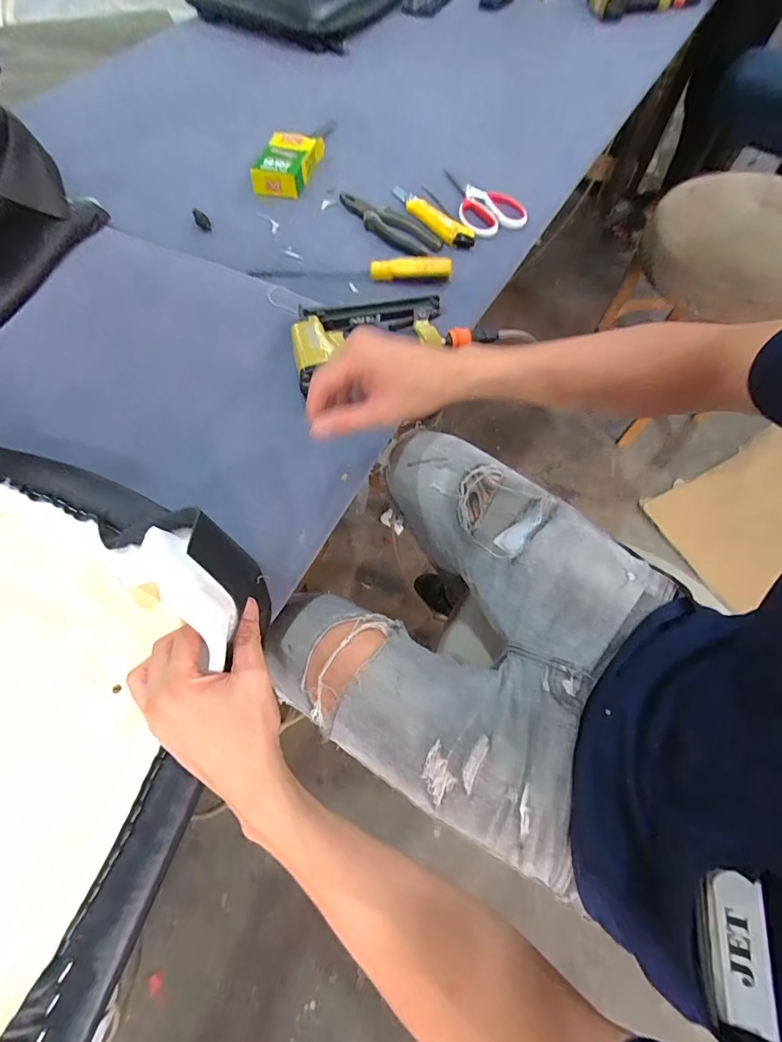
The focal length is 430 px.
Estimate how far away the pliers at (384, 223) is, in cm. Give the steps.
Edges: (339, 199), (442, 248)
Physical size parallel to the image plane ≈ 17.3 cm
Size in the image = √((442 − 339)² + (248 − 199)²) = 114 px
Depth = focal length × physical size / size in the image = 430 × 17.3 / 114 = 65.3 cm
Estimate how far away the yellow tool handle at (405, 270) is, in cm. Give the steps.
Edges: (368, 270), (452, 268)
Physical size parallel to the image plane ≈ 11.8 cm
Size in the image = √((452 − 368)² + (270 − 268)²) = 84 px
Depth = focal length × physical size / size in the image = 430 × 11.8 / 84 = 60.4 cm
